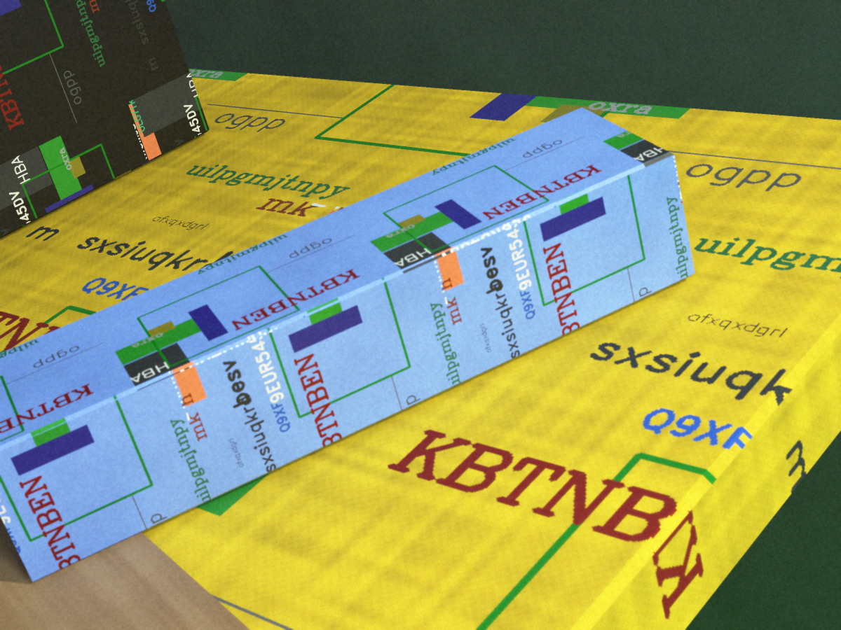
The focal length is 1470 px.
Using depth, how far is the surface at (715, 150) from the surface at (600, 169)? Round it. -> 9 cm.
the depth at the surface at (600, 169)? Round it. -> 35 cm.
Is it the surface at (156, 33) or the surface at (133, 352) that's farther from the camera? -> The surface at (156, 33).
